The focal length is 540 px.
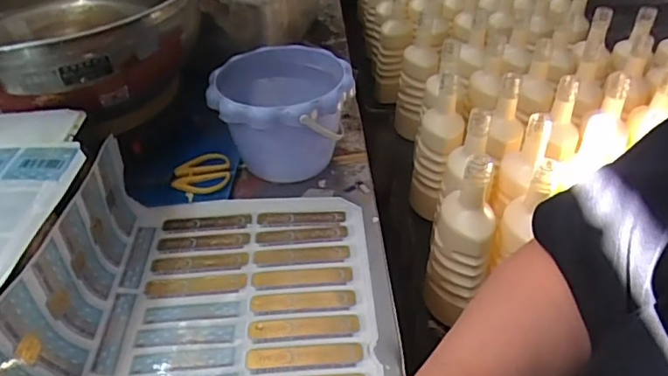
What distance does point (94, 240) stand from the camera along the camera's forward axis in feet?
1.604

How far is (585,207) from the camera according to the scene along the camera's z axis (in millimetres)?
347

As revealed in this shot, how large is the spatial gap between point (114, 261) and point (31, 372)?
146 millimetres

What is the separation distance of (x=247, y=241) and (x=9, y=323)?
0.745ft

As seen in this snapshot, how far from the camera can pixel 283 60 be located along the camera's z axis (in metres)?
0.650

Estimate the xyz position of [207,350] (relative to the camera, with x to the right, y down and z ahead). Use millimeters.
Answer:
(-105, 135, 450)

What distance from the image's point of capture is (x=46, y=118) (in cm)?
49.1

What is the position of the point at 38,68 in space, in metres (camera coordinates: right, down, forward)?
(-0.263, -0.106, 0.482)

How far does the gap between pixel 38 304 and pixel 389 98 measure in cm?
108.3

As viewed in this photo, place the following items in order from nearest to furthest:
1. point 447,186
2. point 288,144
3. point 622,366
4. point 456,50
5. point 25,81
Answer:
point 622,366
point 25,81
point 288,144
point 447,186
point 456,50

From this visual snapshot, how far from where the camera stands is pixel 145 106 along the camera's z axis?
57.5 cm

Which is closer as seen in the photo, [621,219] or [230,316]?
[621,219]

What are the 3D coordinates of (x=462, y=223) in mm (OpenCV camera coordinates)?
(160, 44, 670)

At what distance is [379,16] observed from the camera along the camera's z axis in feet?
4.849

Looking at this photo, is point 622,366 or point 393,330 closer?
point 622,366

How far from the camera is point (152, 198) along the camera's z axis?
0.598 meters

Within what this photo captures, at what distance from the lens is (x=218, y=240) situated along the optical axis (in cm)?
55.7

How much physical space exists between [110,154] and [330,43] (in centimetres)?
56.4

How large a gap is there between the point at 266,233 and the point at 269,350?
14.6 centimetres

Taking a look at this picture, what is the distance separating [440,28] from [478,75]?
255 mm

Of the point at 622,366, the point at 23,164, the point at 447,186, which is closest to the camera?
the point at 622,366

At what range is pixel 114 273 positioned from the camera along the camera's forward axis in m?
0.512

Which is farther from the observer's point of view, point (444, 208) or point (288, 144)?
point (444, 208)
